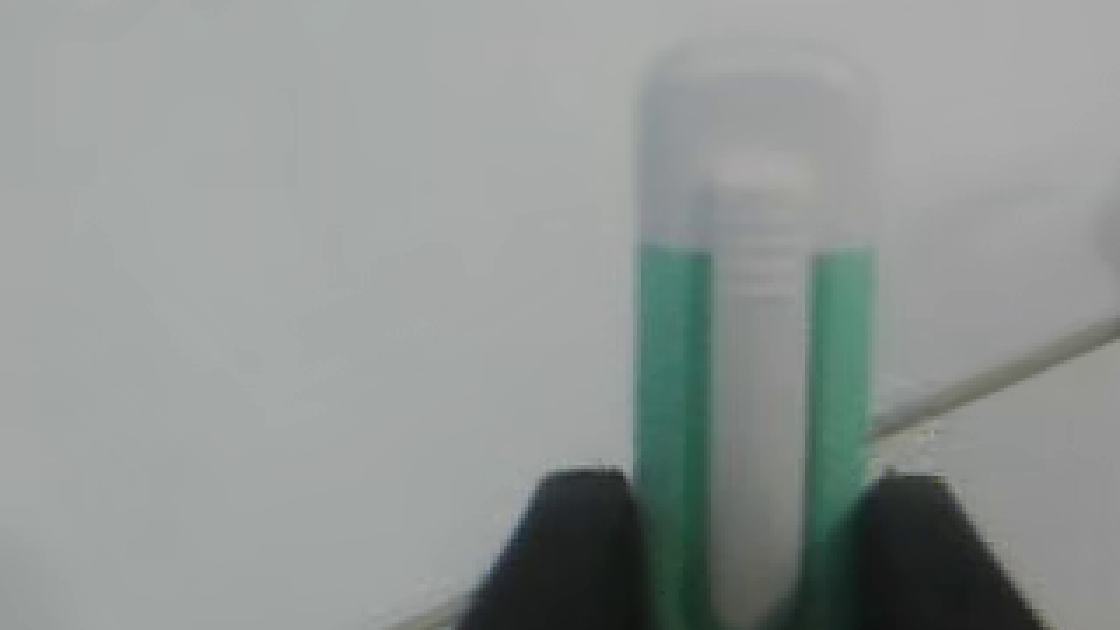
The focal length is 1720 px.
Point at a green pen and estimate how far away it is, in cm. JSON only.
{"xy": [705, 274], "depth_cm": 10.8}
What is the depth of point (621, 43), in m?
0.393
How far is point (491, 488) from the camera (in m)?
0.306
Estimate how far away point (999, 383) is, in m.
0.334
